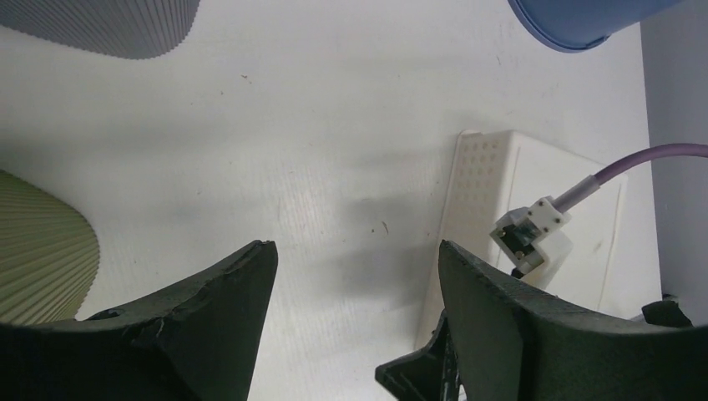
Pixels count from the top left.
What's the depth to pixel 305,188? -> 38.1 centimeters
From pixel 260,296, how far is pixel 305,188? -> 25.5 centimeters
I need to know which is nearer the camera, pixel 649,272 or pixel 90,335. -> pixel 90,335
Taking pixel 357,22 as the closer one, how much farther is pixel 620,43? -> 15.6 centimeters
